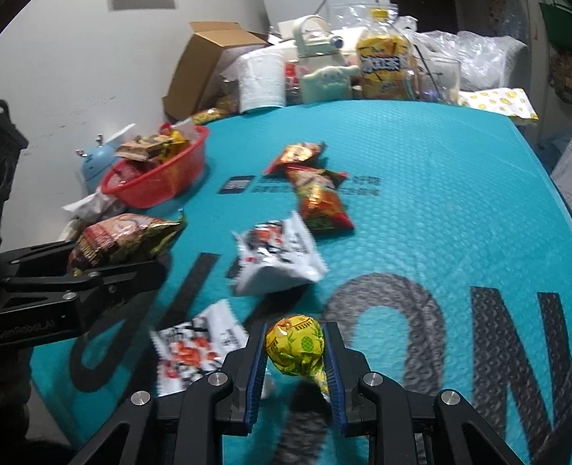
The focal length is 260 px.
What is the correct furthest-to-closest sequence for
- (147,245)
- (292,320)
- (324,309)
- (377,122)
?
1. (377,122)
2. (324,309)
3. (147,245)
4. (292,320)

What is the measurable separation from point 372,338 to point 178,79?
0.634 meters

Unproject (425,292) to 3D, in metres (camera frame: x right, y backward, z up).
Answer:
(0.092, -0.150, -0.038)

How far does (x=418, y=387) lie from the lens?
0.355ft

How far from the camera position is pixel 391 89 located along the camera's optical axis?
372 millimetres

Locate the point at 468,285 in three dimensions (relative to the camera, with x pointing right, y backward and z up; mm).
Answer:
(125, -143, -33)

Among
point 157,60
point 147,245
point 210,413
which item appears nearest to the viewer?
point 210,413

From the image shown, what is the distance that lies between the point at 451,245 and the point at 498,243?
0.046 meters

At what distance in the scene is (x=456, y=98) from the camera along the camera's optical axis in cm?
34.1

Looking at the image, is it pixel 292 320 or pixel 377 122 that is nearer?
pixel 292 320

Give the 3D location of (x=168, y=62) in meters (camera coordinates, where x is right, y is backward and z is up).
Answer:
(-0.322, -0.550, 0.478)

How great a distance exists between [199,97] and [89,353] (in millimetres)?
564

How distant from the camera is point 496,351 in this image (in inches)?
4.12

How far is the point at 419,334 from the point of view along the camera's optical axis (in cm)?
13.1

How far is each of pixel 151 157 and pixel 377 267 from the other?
0.318 metres

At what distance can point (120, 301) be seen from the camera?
0.120m

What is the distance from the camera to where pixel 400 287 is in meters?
0.158

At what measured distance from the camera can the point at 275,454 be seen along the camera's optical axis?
9.9 cm

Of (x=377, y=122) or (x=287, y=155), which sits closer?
(x=287, y=155)

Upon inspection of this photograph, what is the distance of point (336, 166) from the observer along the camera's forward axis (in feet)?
0.931

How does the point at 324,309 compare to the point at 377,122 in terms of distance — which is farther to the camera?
the point at 377,122

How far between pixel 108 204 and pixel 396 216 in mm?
429

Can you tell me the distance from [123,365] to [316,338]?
0.545ft
